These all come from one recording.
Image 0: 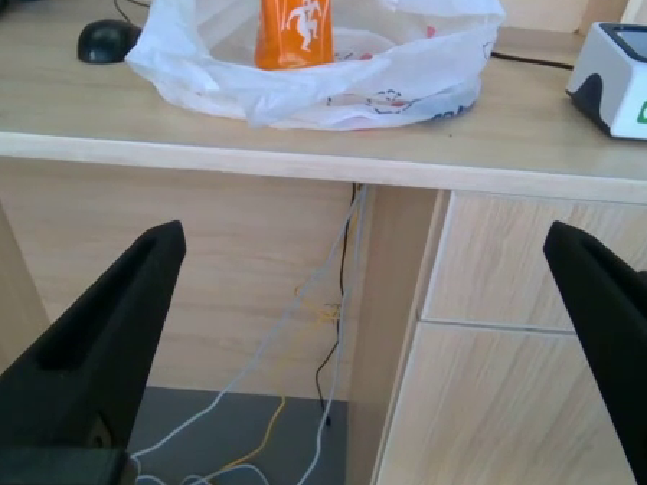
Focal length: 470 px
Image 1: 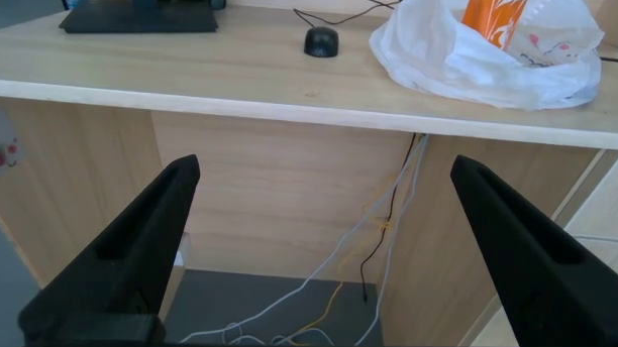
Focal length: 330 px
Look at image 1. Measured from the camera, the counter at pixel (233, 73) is 39.8 cm away.
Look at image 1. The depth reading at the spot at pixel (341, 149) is 88.4 cm.
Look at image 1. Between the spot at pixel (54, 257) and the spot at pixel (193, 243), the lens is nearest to the spot at pixel (54, 257).
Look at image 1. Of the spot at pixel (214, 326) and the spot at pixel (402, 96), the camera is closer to the spot at pixel (402, 96).
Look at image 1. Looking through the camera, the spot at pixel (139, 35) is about 48.3 cm away.
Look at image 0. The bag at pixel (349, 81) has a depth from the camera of 30.2 cm.
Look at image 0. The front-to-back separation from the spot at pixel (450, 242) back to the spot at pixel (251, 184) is 48.9 cm.
